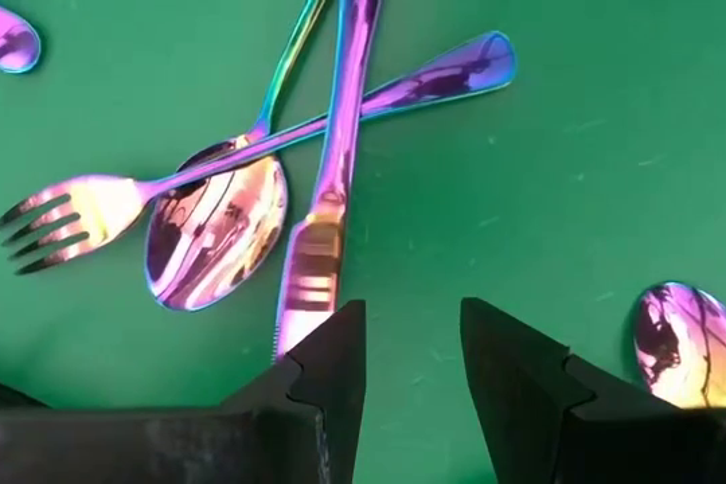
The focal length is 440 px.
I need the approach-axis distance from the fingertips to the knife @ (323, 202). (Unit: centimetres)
6.4 cm

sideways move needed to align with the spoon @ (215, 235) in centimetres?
Left: 6.9 cm

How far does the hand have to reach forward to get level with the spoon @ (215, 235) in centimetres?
5.7 cm

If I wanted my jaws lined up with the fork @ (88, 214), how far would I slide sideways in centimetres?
Left: 11.4 cm

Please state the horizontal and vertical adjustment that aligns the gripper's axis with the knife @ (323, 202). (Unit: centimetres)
Left: 2.9 cm / up: 1.5 cm

